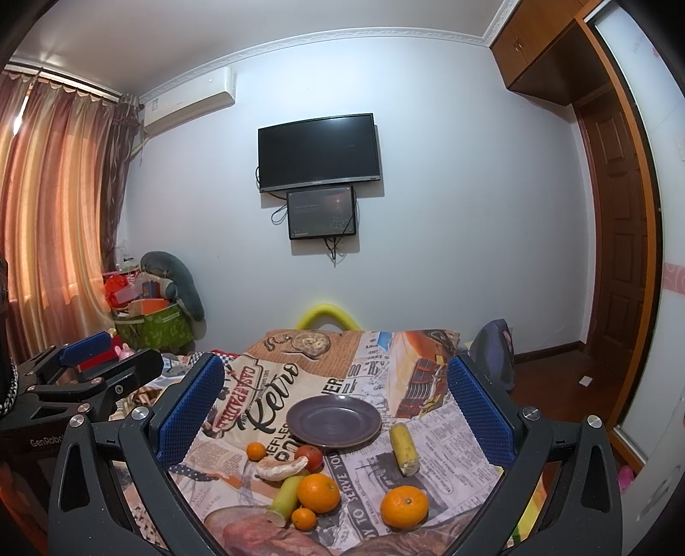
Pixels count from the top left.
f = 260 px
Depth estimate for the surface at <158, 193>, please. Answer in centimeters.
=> around 164.9 cm
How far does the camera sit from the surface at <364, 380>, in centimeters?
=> around 66.6 cm
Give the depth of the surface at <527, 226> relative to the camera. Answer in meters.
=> around 1.404 m
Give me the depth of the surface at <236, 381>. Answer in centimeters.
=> around 63.9 cm
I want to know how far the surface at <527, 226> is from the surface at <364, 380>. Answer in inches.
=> around 61.3 in
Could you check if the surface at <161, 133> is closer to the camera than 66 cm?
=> nope
